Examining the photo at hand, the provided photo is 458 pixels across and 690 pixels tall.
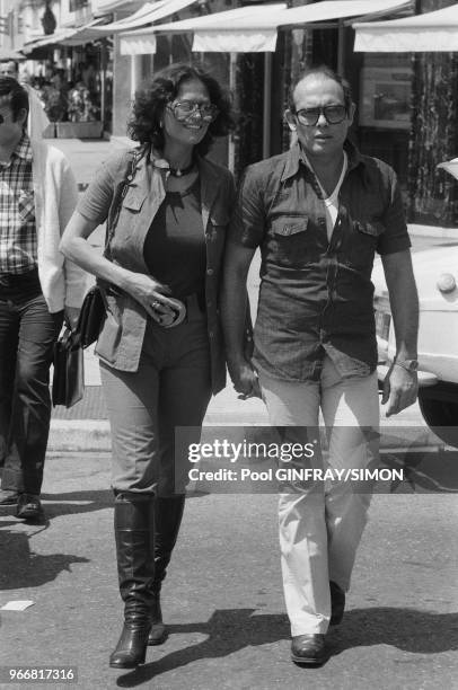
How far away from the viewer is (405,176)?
17.0 m

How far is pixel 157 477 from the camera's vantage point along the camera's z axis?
14.0ft

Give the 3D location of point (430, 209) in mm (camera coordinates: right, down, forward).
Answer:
(2375, -1604, 15992)

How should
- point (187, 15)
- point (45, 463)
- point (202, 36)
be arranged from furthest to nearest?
point (187, 15)
point (202, 36)
point (45, 463)

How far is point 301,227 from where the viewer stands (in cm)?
419

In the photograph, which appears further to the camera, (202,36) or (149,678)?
(202,36)

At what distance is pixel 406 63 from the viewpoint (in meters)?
17.1

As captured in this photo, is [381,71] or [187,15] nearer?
[381,71]

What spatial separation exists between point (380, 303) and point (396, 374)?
2.79 metres

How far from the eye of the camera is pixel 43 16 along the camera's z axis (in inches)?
2360

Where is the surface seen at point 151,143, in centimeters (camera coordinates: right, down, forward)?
(-25, -65, 434)

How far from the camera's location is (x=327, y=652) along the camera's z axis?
4.27m

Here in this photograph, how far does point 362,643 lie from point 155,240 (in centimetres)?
146

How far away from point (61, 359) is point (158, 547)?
1.49m

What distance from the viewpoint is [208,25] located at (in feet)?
50.1

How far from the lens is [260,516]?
19.8 feet

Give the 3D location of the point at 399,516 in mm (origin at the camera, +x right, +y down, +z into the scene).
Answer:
(763, 768, 6055)

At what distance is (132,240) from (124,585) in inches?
42.3

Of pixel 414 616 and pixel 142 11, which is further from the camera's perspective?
pixel 142 11

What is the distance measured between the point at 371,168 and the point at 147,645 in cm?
166

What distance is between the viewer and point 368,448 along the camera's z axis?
434 cm

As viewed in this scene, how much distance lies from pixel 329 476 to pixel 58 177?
7.30 feet

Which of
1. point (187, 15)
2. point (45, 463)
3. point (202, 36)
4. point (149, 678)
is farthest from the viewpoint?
point (187, 15)
